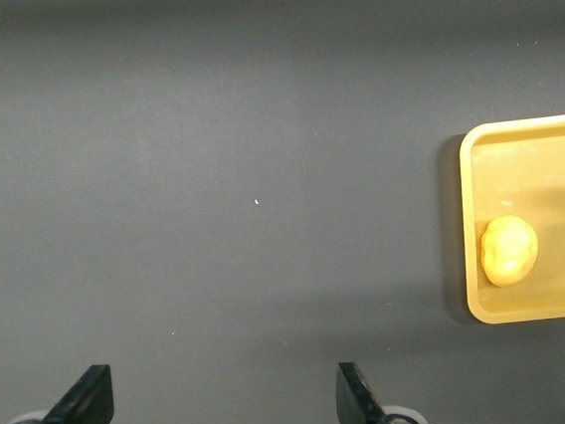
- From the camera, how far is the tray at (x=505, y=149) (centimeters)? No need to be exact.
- about 52 cm
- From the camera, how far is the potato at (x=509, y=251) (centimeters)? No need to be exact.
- about 47 cm
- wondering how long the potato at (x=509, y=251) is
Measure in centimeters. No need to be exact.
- about 9 cm
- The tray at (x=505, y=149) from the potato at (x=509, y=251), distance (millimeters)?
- about 145 mm
